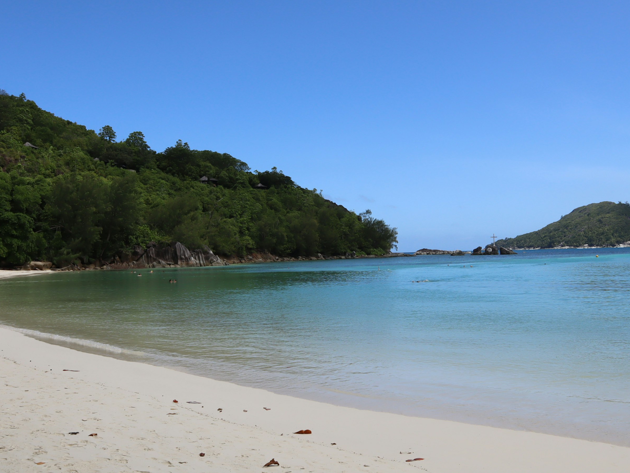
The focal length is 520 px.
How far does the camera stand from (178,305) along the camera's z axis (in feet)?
88.1

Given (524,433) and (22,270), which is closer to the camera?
(524,433)

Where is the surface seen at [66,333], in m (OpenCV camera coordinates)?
(-7.67, 3.00, 17.12)

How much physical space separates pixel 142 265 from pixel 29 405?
77577 mm

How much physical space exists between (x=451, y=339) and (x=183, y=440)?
1098 cm

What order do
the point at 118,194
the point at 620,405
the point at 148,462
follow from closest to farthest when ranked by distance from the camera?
the point at 148,462 → the point at 620,405 → the point at 118,194

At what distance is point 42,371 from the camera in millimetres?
10343

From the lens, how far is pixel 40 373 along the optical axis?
10.1 m

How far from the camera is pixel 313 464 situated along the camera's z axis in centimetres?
529

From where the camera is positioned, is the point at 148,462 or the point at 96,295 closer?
the point at 148,462

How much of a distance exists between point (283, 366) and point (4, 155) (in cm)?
8102

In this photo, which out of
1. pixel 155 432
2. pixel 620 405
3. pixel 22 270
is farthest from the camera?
pixel 22 270

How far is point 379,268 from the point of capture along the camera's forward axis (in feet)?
253

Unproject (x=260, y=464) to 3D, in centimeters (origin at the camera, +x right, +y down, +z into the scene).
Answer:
(-51, 223, 522)

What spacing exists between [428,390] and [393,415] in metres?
2.04

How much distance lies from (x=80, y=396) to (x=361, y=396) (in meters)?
4.39

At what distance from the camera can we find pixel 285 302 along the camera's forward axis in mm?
27923

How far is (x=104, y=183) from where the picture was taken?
78124mm

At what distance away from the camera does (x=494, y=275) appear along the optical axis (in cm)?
5412

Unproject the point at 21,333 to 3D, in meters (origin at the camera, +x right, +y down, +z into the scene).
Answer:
(-8.53, 2.82, 16.25)

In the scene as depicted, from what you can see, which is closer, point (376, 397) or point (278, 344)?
point (376, 397)

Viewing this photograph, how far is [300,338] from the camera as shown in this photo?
53.1 feet

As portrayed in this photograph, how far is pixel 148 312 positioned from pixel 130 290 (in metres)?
14.5
